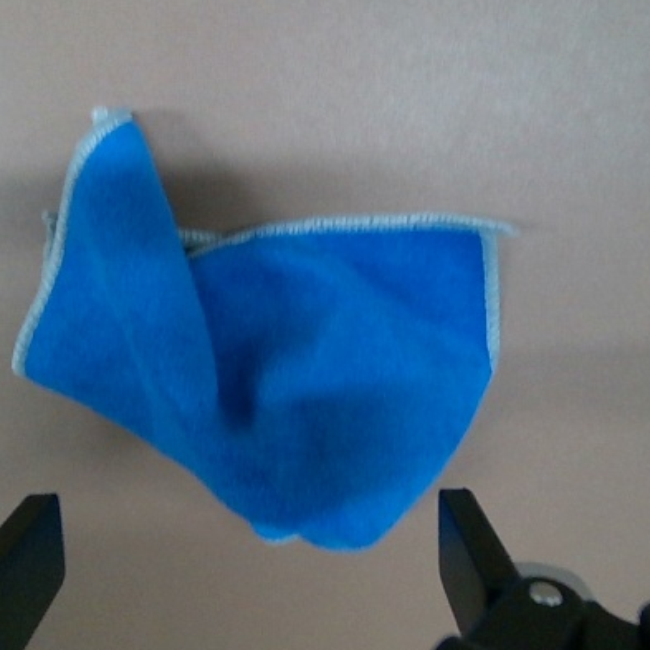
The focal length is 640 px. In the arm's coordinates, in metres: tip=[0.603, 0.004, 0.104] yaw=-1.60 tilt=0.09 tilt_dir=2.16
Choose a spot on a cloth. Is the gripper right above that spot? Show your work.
Cloth: pixel (308, 363)
Spot straight below the gripper: (277, 397)
Offset right in the picture ≈ 0.011 m
Offset up in the picture ≈ 0.011 m
Picture right, in the arm's axes = (cos(yaw), sin(yaw)) = (cos(-1.60), sin(-1.60)) = (-0.029, -1.000)
Picture up, in the arm's axes = (-sin(yaw), cos(yaw)) = (1.000, -0.029)
Move = offset right × picture right + offset up × picture up = 0.011 × (-0.029, -1.000) + 0.011 × (1.000, -0.029) = (0.011, -0.011) m
Goal = tip + move = (0.603, 0.004) + (0.011, -0.011) = (0.614, -0.007) m
Length of the move = √(0.011² + (-0.011)²) = 0.016 m
Lined up (within 0.02 m)? 0.016 < 0.02, so yes
